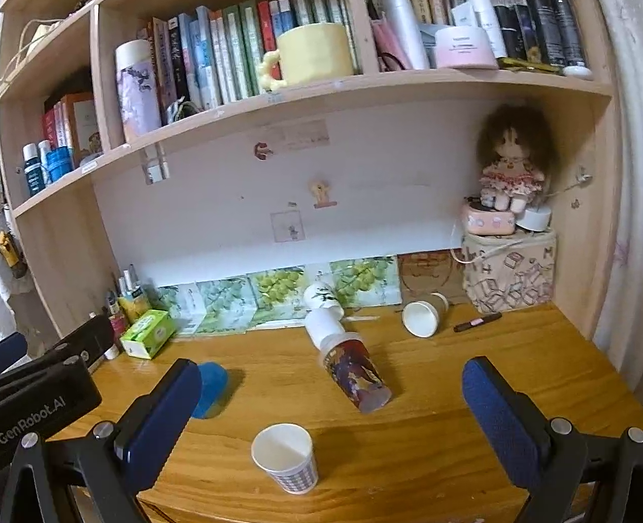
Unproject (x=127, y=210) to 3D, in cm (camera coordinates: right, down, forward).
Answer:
(-52.4, -13.8, 72.5)

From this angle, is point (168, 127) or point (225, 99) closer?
point (168, 127)

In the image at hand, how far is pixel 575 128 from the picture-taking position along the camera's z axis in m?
0.378

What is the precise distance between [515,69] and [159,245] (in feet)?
2.760

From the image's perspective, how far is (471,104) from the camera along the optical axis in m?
0.549

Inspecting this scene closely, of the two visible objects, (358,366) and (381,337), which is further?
(381,337)

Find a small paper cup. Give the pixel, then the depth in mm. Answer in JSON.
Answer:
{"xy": [422, 316], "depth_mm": 557}

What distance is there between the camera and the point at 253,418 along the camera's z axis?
0.454 meters

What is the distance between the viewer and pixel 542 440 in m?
0.057

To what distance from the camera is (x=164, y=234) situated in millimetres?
741

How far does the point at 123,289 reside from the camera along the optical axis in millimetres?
728

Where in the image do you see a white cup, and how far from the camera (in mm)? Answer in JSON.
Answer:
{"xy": [325, 326], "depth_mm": 582}

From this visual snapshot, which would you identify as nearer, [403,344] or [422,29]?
[422,29]

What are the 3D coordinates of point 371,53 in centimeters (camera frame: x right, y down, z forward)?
(5.5, -23.9, 30.1)

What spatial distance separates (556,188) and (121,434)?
2.284ft

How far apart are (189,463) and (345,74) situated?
1.908 ft

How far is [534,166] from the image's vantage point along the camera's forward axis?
1.572 feet

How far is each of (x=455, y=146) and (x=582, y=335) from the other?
0.468 m

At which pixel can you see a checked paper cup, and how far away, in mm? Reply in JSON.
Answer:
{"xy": [286, 463], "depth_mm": 311}

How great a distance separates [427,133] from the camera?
0.590m

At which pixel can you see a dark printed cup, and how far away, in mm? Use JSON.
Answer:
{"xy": [358, 381], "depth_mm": 430}
